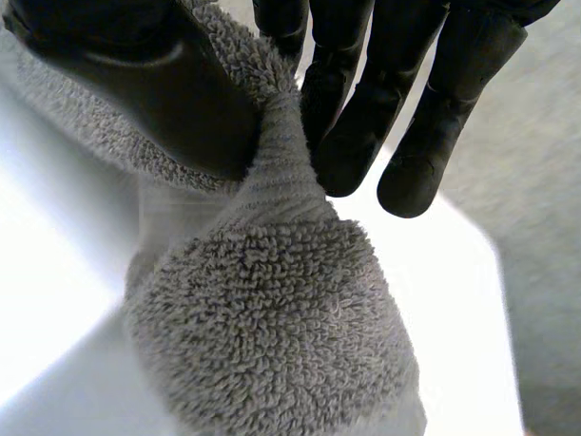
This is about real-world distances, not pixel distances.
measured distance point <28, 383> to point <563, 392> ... 39.8 inches.
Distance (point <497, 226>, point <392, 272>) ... 15.8 inches.
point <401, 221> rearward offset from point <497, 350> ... 3.1 inches.
